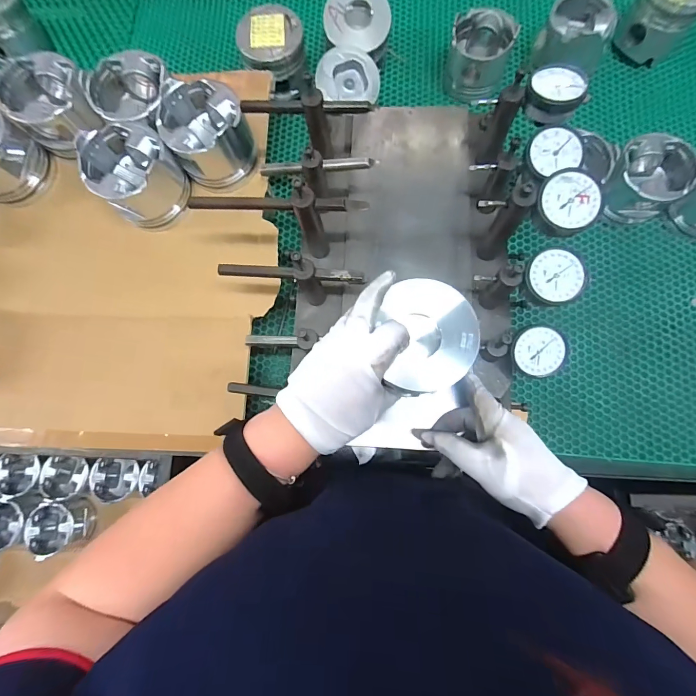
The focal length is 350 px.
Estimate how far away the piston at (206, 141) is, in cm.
45.2
